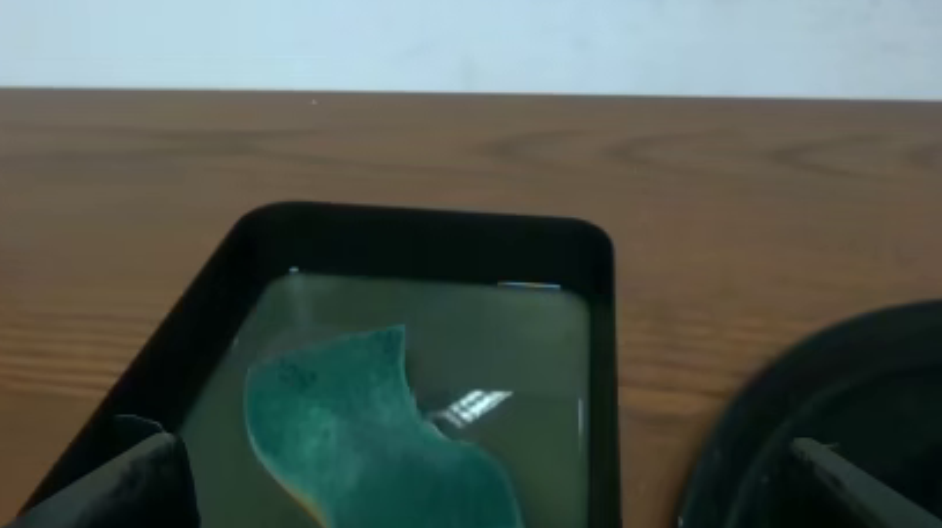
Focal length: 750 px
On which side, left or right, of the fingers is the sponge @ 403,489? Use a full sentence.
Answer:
With the gripper as reference, the sponge @ 403,489 sits to the left.
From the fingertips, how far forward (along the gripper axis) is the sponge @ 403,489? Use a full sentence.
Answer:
The approach-axis offset between the TCP and the sponge @ 403,489 is 11.4cm.
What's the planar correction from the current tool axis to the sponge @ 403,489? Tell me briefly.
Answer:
Move the gripper 2.6cm left and 12.2cm down.
